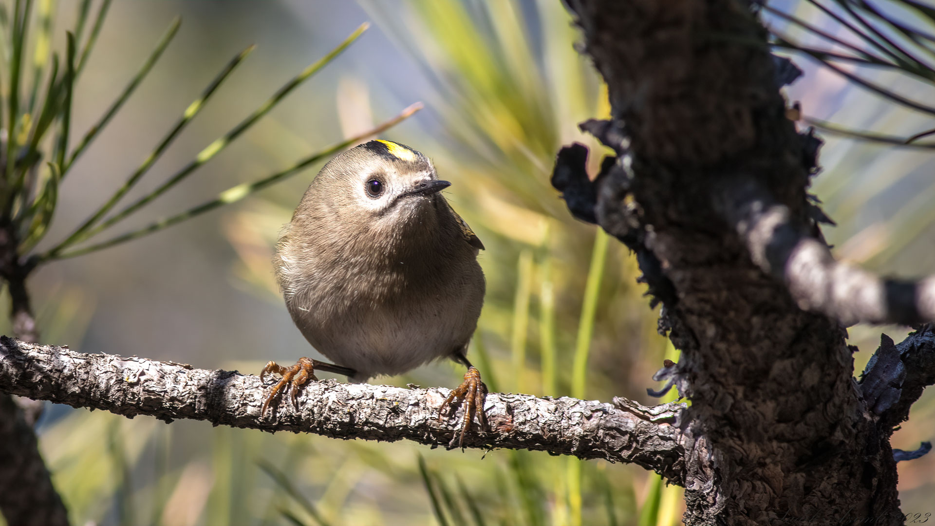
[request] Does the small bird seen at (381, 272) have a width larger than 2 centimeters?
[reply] Yes.
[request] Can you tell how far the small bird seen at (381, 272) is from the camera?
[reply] 23.8 centimeters.
